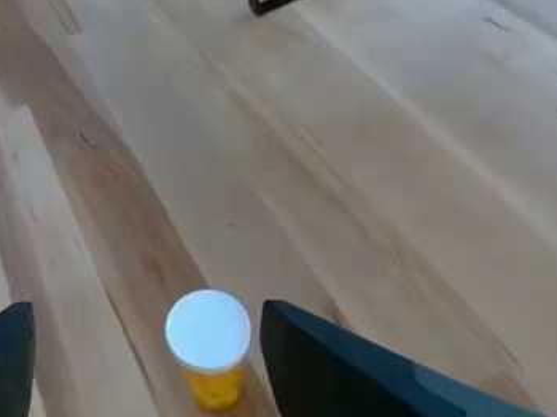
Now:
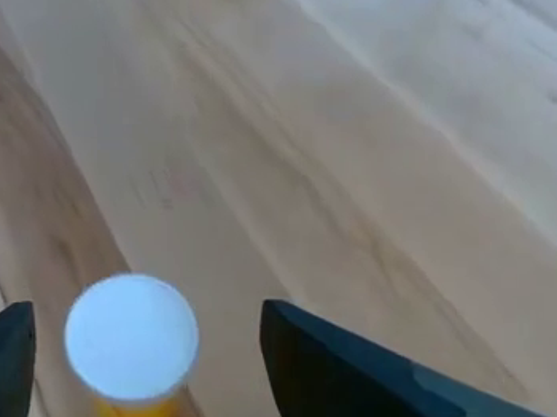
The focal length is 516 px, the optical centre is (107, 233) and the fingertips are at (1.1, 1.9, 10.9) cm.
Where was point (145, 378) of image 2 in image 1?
[216, 357]
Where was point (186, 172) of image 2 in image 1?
[246, 201]
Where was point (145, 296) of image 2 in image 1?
[217, 305]
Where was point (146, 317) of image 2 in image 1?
[218, 318]
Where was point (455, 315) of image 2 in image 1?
[467, 309]
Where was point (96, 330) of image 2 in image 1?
[185, 326]
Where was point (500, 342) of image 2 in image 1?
[505, 332]
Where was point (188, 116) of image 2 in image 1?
[245, 155]
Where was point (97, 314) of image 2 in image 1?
[186, 316]
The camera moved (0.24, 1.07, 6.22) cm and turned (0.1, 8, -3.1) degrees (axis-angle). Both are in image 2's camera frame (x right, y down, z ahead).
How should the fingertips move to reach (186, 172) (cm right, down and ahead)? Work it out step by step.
Same point in image 1: (246, 201)
Lens distortion: small
With the camera's turn undone = (246, 201) rotated by (-0.1, -8, 3.1) degrees = (173, 208)
Shift in y = 208 − 172 = 36 px
Pixels from centre = 208 − 233 = -25 px
Depth = (focal length × move down − pixels from centre × move ahead) ÷ shift = (516 × 1.07 − (-25) × 6.22) ÷ 36 = (552.12 − (-155.5)) ÷ 36 = 707.62 ÷ 36 = 19.7 cm
Right of the camera = (x − centre x) × depth ÷ focal length = (186 − 107) × 19.7 ÷ 516 = 3.0 cm
Down from the camera = (y − centre y) × depth ÷ focal length = (172 − 233) × 19.7 ÷ 516 = -2.3 cm
From the fingertips = (right, down, depth) − fingertips = (3.0, -2.3, 19.7) − (1.1, 1.9, 10.9) = (1.9, -4.2, 8.8) cm
Between the fingers? no
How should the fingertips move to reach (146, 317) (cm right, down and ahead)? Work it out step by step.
Same point in image 1: (218, 318)
Lens distortion: small
With the camera's turn undone = (218, 318) rotated by (-0.1, -8, 3.1) degrees = (140, 321)
Shift in x = 140 − 146 = -6 px, too small to triangulate
Estimated depth ≈ 10.1 cm
Right of the camera = (x − centre x) × depth ÷ focal length = (146 − 107) × 10.1 ÷ 516 = 0.8 cm
Down from the camera = (y − centre y) × depth ÷ focal length = (317 − 233) × 10.1 ÷ 516 = 1.6 cm
From the fingertips = (right, down, depth) − fingertips = (0.8, 1.6, 10.1) − (1.1, 1.9, 10.9) = (-0.3, -0.3, -0.8) cm
Between the fingers? yes
